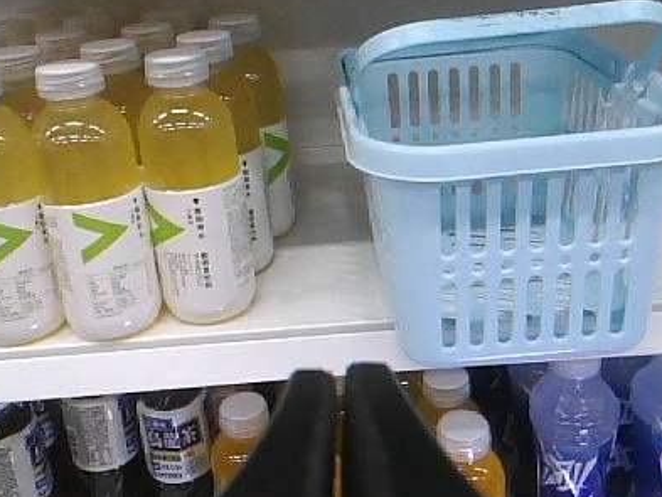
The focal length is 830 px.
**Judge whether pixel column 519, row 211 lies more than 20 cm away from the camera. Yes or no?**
Yes

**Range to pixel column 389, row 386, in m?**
0.11 m

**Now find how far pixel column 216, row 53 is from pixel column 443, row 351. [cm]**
26 cm

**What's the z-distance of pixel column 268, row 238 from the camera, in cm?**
65 cm

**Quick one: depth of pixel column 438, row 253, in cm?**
46 cm

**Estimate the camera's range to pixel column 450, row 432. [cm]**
64 cm

